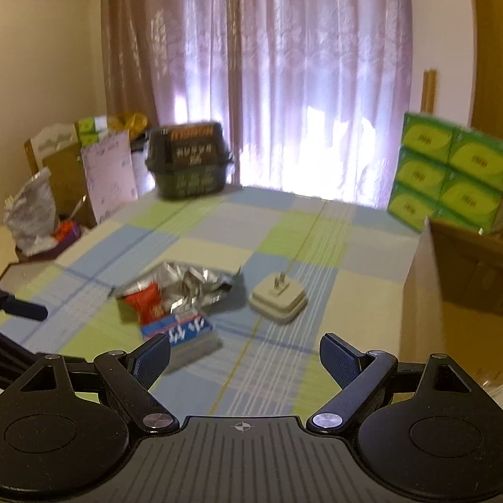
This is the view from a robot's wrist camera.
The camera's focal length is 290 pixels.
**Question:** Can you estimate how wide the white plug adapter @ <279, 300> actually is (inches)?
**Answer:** About 2.6 in

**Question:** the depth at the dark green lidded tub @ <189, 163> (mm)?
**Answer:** About 602 mm

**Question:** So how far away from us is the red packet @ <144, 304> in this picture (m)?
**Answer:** About 0.335 m

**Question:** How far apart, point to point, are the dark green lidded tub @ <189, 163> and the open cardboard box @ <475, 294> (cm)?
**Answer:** About 60.4 cm

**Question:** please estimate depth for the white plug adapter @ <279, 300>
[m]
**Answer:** About 0.357 m

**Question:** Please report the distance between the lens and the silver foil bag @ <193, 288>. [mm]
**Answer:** About 376 mm

